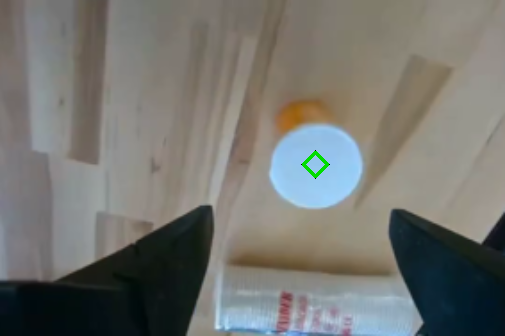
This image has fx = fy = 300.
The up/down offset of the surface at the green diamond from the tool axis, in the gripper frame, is 0.3 inches up.
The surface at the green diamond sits 5.9 inches from the camera.
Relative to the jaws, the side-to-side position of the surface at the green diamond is 0.3 inches right.
